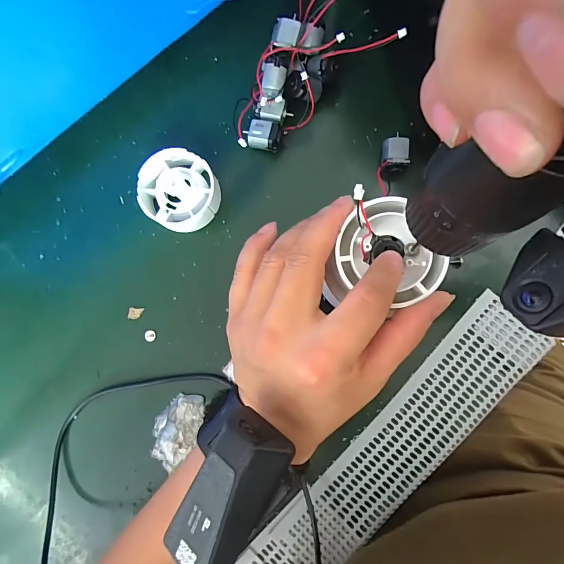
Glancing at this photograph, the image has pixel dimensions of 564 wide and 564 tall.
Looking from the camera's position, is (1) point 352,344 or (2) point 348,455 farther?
(2) point 348,455

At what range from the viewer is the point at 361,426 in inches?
9.71

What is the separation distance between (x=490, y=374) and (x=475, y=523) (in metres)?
0.10

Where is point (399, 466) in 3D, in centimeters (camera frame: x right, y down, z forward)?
(8.0, 12.5, 24.1)

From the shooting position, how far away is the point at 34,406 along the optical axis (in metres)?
0.27

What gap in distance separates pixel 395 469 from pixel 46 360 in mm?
267

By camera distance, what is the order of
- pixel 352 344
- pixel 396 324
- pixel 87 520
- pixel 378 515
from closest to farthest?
pixel 352 344, pixel 396 324, pixel 378 515, pixel 87 520

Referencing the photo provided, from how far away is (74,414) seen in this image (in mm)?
262

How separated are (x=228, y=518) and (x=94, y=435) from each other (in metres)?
0.18

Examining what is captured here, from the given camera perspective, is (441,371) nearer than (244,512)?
No

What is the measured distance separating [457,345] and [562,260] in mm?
146

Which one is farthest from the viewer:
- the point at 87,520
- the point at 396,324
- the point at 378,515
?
the point at 87,520

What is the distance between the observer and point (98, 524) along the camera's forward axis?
27.1cm

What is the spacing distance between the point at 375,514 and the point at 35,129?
0.35 meters

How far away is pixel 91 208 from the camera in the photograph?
10.73 inches

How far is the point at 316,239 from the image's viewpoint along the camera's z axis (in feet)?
0.53

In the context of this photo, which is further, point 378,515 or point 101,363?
point 101,363

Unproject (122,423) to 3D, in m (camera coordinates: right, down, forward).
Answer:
(-0.128, 0.113, 0.284)

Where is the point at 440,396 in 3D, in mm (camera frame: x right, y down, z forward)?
(108, 78, 243)

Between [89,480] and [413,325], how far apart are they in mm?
266

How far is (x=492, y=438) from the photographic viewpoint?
272 millimetres

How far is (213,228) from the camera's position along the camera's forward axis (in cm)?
26.6

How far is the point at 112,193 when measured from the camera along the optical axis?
0.27 metres
